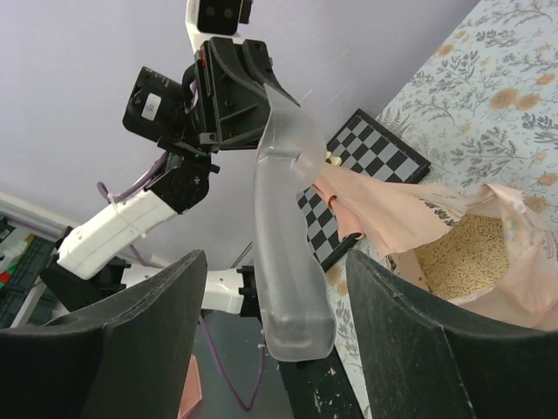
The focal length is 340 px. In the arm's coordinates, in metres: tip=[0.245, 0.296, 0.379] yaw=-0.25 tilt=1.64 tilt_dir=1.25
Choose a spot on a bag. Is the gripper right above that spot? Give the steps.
Bag: pixel (418, 205)
Where the gripper would land: right of the picture
Gap right in the picture ≈ 0.018 m (as if seen from straight overhead; perspective puts the point's pixel left of the landing spot)
Gap up in the picture ≈ 0.125 m
Picture right, in the arm's axes = (cos(yaw), sin(yaw)) = (cos(-0.25), sin(-0.25)) = (0.969, -0.247)
Picture up, in the arm's axes = (-sin(yaw), cos(yaw)) = (0.247, 0.969)
Move = gap right × picture right + gap up × picture up = 0.018 × (0.969, -0.247) + 0.125 × (0.247, 0.969) = (0.048, 0.117) m
Target = tip + move = (0.245, 0.296) + (0.048, 0.117) = (0.293, 0.413) m
Length of the move = √(0.048² + 0.117²) = 0.126 m
Lined up (within 0.02 m)? 0.126 ≥ 0.02, so no
